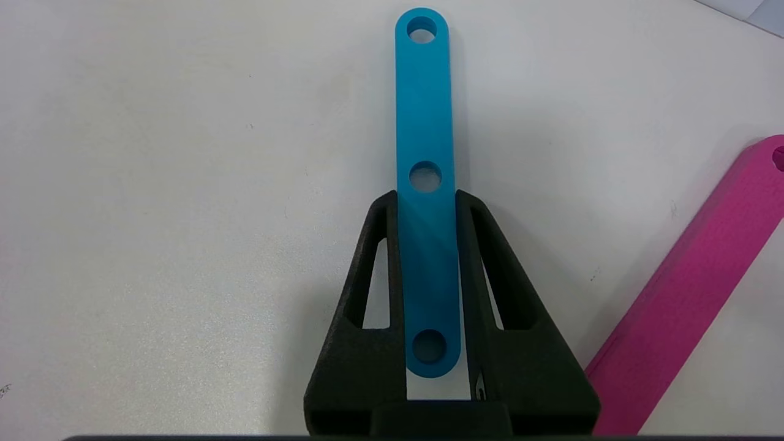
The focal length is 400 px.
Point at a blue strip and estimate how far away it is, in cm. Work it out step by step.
Location: (425, 122)
Endpoints: (397, 194), (455, 192)
Size in pixels = √((455 - 397)² + (194 - 192)²) = 58 px
Physical size ≈ 1.6 cm
Depth = focal length · physical size / size in pixels = 400 · 1.6 / 58 = 11.0 cm
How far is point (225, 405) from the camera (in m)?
0.106
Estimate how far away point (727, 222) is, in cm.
10.8
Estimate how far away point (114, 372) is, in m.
0.107
